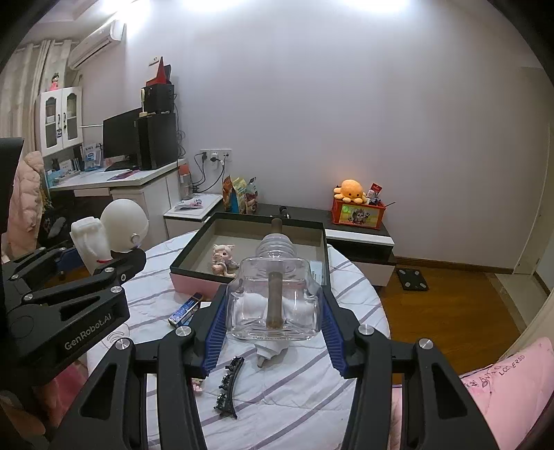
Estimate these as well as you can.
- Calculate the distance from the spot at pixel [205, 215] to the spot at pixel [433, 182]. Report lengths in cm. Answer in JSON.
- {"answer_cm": 164.8}
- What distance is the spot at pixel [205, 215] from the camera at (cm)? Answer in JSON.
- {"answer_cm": 128.9}
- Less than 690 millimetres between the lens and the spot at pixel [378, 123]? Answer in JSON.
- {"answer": false}
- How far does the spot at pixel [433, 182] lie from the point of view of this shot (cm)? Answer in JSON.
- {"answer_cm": 123.2}
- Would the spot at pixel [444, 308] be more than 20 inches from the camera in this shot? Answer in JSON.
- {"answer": true}
